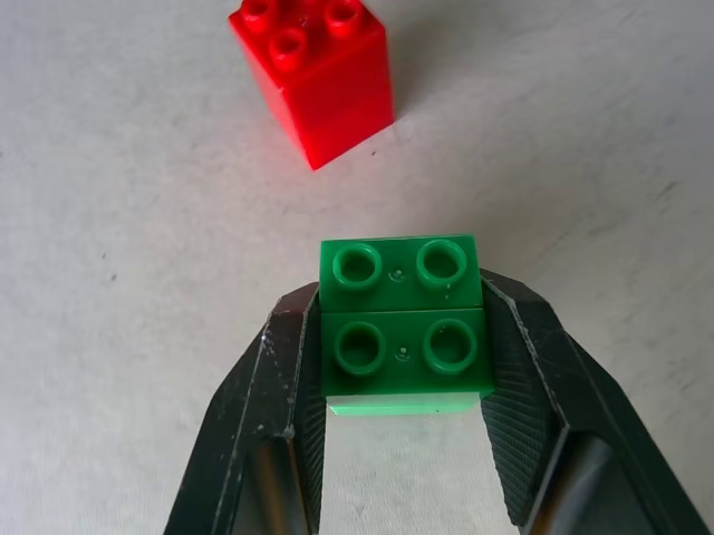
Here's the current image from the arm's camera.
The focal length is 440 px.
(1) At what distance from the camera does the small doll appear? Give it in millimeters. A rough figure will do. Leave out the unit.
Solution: not in frame
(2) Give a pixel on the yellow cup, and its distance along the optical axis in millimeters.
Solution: not in frame
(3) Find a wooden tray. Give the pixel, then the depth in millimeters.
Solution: not visible
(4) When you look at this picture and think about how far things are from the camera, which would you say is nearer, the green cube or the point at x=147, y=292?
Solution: green cube
